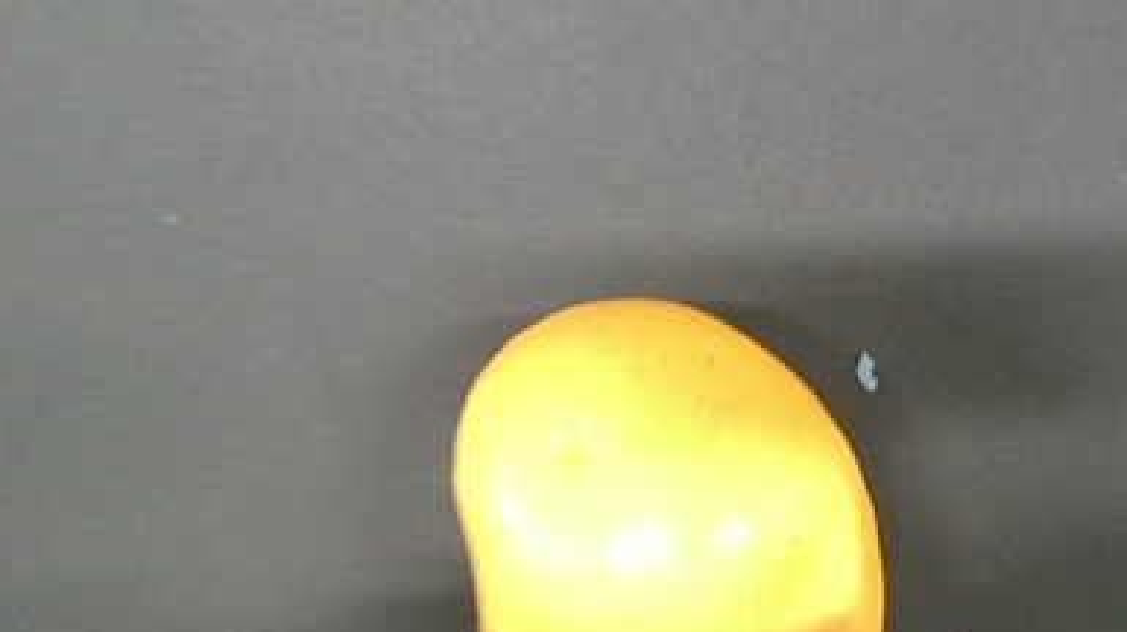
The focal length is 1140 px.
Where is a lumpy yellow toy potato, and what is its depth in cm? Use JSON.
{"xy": [663, 495], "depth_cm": 15.6}
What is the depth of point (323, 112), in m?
0.194
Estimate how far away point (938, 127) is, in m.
0.194
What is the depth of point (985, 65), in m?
0.193
